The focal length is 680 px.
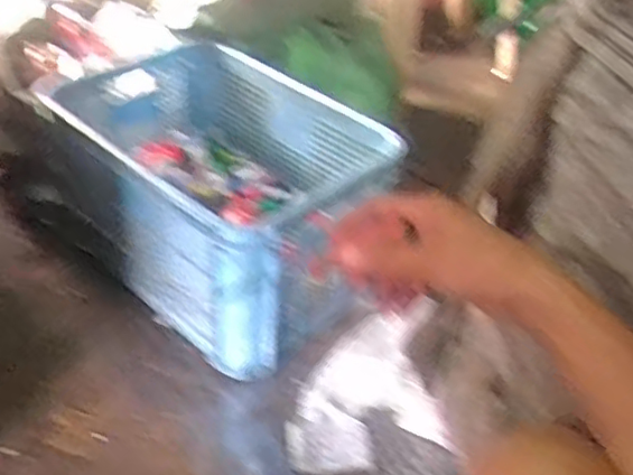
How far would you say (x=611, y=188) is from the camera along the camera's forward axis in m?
0.544

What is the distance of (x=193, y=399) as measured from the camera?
3.414 feet

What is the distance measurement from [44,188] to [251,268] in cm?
62.3

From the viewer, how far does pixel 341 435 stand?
3.243 feet

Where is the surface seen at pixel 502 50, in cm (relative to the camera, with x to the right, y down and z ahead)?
(44.2, -44.3, 161.7)

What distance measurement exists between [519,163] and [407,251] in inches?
10.39

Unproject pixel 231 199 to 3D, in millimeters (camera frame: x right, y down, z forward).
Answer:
(-156, -69, 1252)

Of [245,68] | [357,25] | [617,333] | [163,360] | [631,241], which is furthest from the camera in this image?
[357,25]

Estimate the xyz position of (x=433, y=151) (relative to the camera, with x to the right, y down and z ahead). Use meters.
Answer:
(0.251, -0.184, 1.465)

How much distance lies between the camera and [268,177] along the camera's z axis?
50.87 inches

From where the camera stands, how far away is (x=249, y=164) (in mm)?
1319

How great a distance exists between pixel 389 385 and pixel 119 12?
94.8 centimetres

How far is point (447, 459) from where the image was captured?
0.946m

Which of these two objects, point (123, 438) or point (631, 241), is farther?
point (123, 438)

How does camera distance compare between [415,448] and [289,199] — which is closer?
[415,448]

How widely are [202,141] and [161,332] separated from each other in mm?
397

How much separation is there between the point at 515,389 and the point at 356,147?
49.3 cm

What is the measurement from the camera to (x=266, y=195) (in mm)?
1266

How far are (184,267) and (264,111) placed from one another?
1.209ft

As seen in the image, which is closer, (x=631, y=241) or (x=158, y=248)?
(x=631, y=241)

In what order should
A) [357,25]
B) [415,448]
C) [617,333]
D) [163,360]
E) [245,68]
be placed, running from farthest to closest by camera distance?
[357,25]
[245,68]
[163,360]
[415,448]
[617,333]

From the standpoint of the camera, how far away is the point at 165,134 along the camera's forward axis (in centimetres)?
130.0

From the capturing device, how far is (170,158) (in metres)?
1.276
